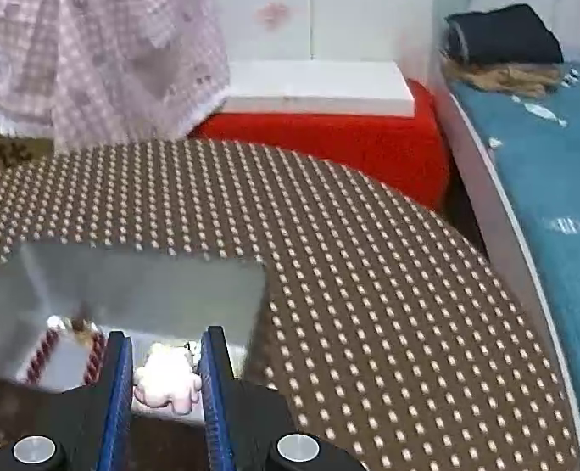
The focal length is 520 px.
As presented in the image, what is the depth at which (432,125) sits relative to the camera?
1362 mm

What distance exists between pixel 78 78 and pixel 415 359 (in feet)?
2.522

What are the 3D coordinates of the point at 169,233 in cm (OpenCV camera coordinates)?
(-9.1, -0.1, 38.7)

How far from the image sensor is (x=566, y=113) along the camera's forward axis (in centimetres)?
122.6

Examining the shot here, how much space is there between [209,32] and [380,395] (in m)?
1.276

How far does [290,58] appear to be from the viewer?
63.06 inches

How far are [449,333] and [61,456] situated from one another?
0.278m

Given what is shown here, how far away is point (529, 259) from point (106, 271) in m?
0.782

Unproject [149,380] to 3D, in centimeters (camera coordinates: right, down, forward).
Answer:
(-3.6, 3.9, 13.3)

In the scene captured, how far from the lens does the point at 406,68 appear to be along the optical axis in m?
1.608

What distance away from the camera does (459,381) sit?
28.4 cm

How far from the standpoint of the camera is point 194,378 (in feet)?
0.446

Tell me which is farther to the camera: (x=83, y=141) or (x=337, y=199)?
(x=83, y=141)

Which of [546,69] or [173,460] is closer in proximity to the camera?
[173,460]

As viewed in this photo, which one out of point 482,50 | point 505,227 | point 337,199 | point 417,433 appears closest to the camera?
point 417,433

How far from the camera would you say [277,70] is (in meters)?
1.522

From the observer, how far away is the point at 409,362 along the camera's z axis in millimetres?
295

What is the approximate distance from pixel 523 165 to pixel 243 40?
94.7 cm

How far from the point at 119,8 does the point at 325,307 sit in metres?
0.874

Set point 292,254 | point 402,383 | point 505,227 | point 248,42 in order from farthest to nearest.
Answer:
point 248,42 → point 505,227 → point 292,254 → point 402,383

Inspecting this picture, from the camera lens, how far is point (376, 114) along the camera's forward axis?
4.494 ft

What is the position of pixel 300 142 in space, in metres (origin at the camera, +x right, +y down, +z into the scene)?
(0.032, -0.243, 1.370)

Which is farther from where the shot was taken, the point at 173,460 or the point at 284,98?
the point at 284,98
